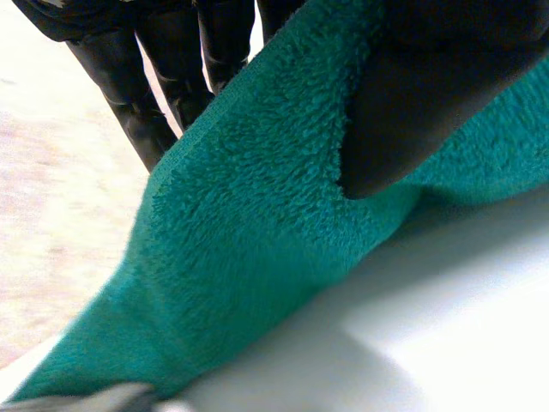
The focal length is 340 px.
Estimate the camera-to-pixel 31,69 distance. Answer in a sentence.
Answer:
Relative to the camera, pixel 31,69 sits at a depth of 44.6 cm.
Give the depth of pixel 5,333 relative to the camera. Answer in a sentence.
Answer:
Relative to the camera, pixel 5,333 sits at a depth of 43.7 cm.
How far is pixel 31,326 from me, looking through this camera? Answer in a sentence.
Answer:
The z-distance from the camera to pixel 31,326 is 45.0 cm.
